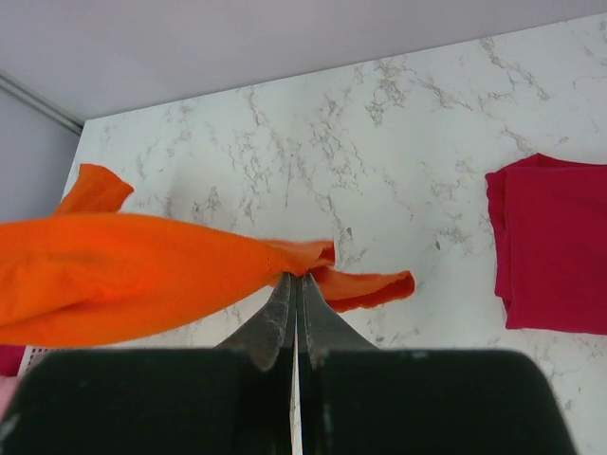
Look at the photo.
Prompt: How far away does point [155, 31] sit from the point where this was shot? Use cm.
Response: roughly 63.7 centimeters

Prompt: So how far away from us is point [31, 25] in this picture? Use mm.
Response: roughly 648 millimeters

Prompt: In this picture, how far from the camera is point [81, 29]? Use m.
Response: roughly 0.647 meters

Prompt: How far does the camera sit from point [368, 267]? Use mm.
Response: roughly 536 millimeters

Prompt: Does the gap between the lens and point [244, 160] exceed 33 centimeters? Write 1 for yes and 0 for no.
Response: 1

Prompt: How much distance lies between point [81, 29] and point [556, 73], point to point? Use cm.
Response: roughly 77.4 centimeters

